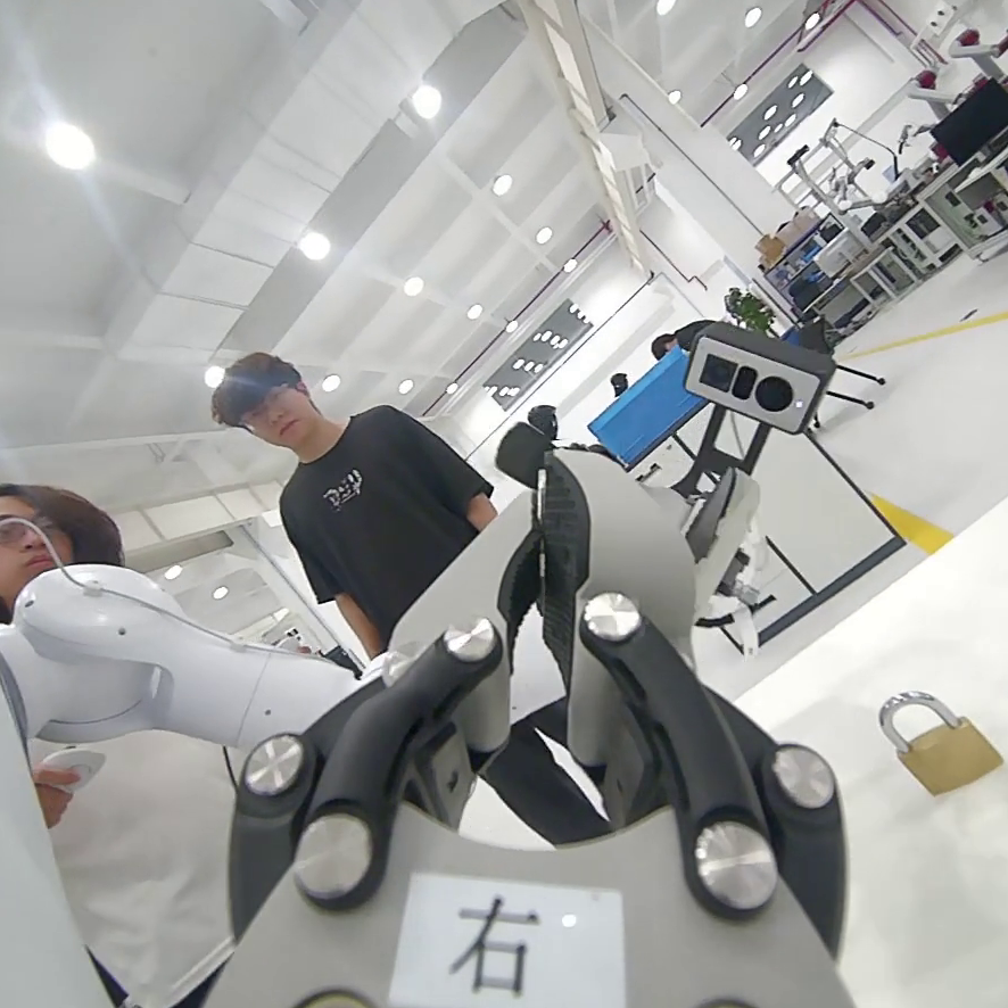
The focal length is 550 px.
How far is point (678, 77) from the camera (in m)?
5.960
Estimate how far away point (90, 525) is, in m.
0.911
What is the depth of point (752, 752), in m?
0.082
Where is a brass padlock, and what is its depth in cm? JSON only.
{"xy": [938, 742], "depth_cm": 29.3}
